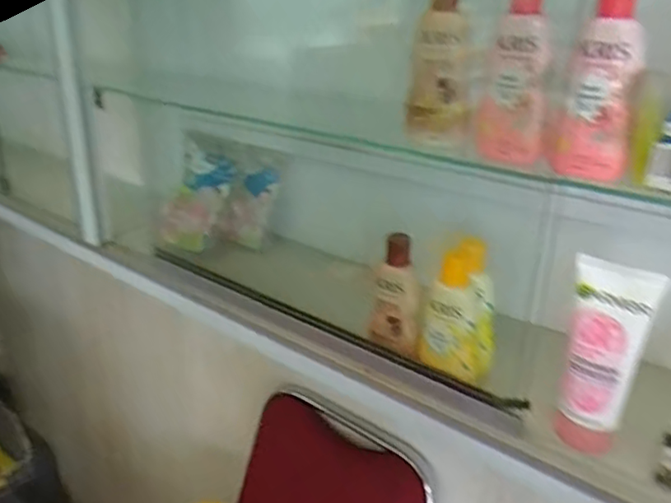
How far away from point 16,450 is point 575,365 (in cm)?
133.0

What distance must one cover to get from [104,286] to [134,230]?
17.30 inches

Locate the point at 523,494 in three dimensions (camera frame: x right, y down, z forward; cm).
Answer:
(23.7, 30.7, 76.2)

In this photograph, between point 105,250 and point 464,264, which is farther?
point 105,250

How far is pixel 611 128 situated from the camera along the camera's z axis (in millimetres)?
405

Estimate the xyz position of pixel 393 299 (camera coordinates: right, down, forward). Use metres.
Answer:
(0.053, 0.044, 0.544)

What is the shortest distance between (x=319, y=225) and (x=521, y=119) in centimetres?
40.2

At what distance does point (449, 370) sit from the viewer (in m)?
0.52

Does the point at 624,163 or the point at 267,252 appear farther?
the point at 267,252

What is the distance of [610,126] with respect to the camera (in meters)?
0.41

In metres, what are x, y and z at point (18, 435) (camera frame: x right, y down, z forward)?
(-0.727, 0.423, 1.360)

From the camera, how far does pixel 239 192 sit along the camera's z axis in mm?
797

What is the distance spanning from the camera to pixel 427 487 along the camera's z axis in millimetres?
852

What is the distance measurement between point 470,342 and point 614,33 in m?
0.26

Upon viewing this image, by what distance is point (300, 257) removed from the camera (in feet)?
2.78

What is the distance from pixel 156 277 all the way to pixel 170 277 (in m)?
0.04

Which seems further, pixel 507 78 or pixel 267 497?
pixel 267 497

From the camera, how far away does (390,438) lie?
908 mm

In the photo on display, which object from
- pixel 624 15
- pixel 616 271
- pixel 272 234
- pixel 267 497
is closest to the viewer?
pixel 624 15

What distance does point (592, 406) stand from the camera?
1.487 feet

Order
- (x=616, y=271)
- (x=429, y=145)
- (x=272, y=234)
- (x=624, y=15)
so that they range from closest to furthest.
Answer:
(x=624, y=15)
(x=616, y=271)
(x=429, y=145)
(x=272, y=234)

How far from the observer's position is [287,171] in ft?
2.49

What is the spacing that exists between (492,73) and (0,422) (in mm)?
1367
